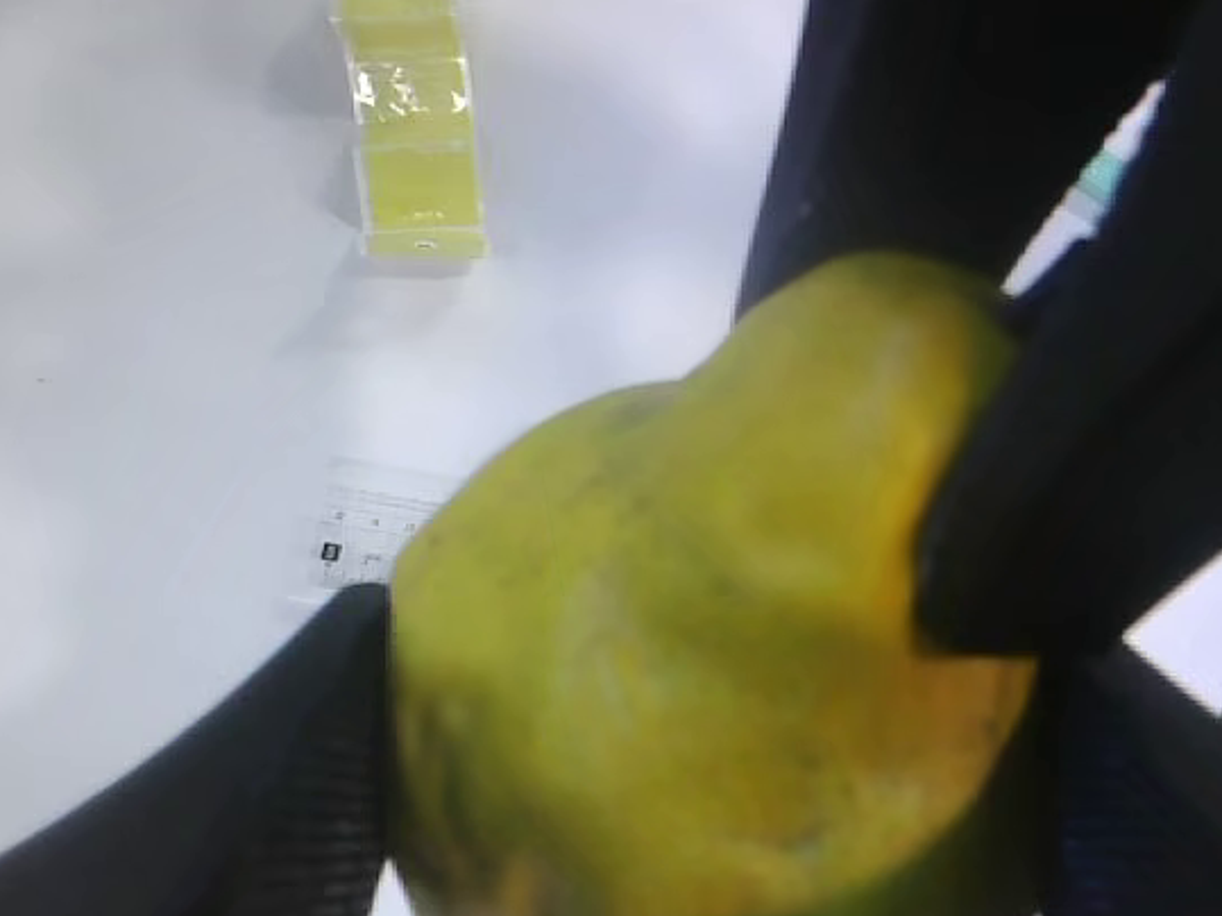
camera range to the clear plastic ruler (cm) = 33.0
